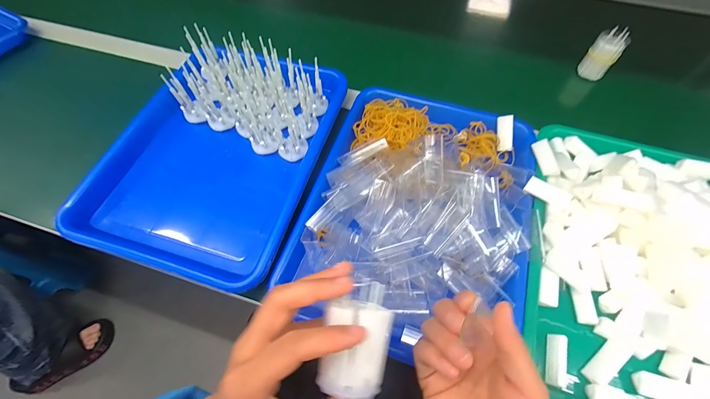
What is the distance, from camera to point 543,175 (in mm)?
373

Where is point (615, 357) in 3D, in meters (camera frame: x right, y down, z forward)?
(0.247, 0.150, 0.292)

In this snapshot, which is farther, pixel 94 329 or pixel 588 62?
pixel 94 329

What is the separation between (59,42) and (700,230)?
1034 mm

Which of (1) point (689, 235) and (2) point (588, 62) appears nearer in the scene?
(1) point (689, 235)

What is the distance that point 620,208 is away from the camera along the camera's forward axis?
1.053 ft

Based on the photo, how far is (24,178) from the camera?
699 mm

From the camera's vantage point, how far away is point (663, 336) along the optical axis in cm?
29.3

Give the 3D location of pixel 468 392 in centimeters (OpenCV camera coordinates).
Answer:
(8.1, 13.8, 22.0)

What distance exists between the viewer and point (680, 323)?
0.300m

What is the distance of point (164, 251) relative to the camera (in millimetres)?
341

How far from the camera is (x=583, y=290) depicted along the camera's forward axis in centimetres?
31.7

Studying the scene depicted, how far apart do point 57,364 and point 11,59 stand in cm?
88.5

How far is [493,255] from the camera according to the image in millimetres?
327

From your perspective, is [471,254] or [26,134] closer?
[471,254]

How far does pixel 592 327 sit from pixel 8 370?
136.2cm

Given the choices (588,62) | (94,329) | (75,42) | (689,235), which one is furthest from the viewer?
(94,329)

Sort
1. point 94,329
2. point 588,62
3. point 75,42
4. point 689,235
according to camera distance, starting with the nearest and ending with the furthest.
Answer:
point 689,235 → point 588,62 → point 75,42 → point 94,329

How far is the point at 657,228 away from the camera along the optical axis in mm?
309

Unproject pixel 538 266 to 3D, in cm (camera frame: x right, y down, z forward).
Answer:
(19.1, 7.0, 32.1)

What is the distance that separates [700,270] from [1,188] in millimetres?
1178

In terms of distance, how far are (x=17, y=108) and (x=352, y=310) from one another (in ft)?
2.702

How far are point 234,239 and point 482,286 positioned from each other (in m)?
0.279
